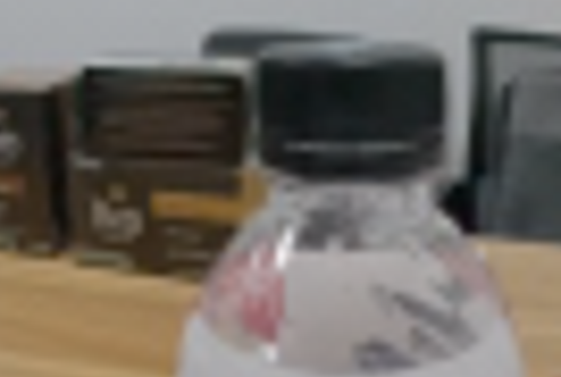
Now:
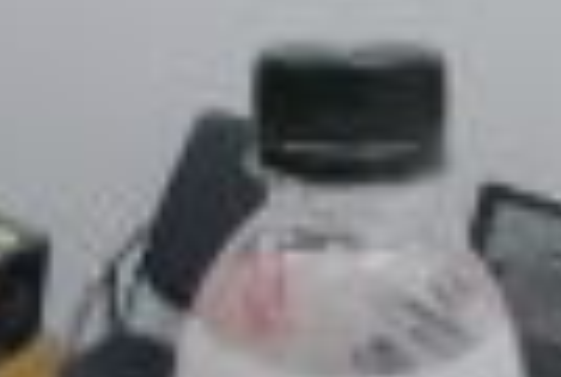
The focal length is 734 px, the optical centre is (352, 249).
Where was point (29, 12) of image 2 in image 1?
out of view
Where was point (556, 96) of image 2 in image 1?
out of view
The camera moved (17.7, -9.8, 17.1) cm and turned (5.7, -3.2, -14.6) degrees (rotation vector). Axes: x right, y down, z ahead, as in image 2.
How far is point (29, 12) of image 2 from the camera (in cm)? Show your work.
Match in image 1: out of view, so can't triangulate
Depth ≈ 165.5 cm
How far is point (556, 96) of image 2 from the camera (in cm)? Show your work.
Match in image 1: out of view, so can't triangulate
Depth ≈ 147.3 cm
